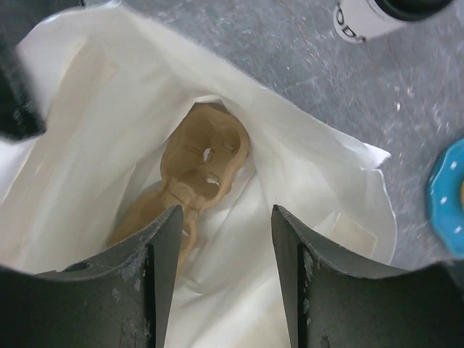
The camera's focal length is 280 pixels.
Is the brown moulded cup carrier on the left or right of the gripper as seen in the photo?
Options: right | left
left
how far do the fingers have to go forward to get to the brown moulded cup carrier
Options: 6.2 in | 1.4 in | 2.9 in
6.2 in
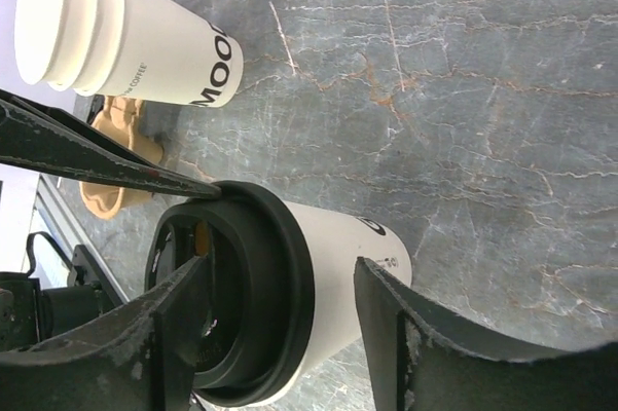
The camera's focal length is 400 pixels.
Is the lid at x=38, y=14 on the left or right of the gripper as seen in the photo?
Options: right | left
left
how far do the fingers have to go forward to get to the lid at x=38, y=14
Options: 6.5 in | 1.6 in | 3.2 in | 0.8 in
6.5 in
